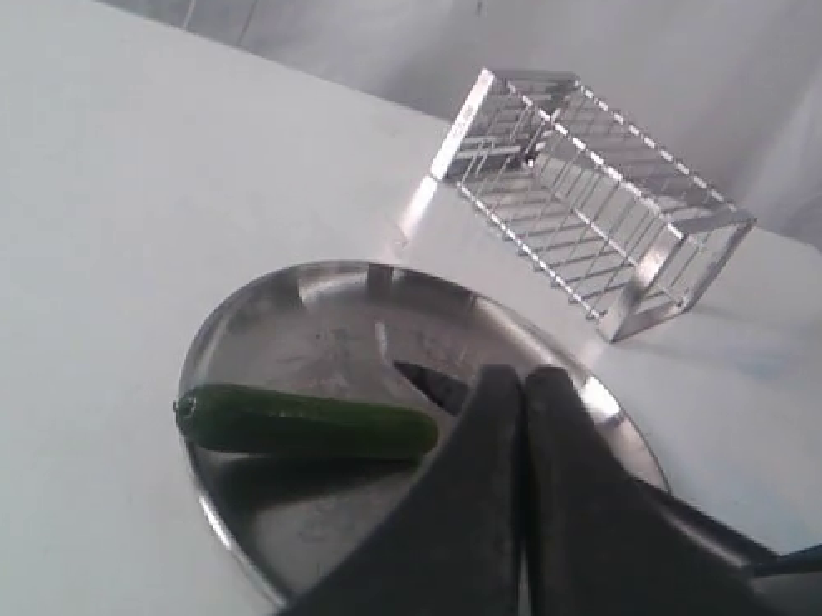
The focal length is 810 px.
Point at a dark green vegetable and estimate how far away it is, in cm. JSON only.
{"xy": [221, 417], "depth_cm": 31.3}
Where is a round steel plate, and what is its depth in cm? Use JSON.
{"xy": [318, 327], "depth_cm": 41.9}
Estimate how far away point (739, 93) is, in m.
0.93
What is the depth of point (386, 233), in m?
0.55
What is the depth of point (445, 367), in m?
0.44
